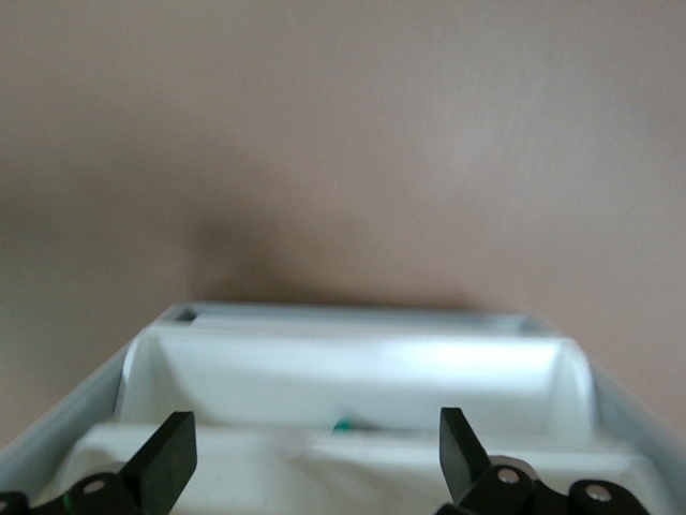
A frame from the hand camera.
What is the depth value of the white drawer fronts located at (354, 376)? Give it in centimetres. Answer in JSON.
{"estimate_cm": 24.9}
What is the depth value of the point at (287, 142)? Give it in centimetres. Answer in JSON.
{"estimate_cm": 29.9}
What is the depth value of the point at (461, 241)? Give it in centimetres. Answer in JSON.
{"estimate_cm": 31.5}
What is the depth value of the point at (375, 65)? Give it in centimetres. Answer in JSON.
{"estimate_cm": 28.2}
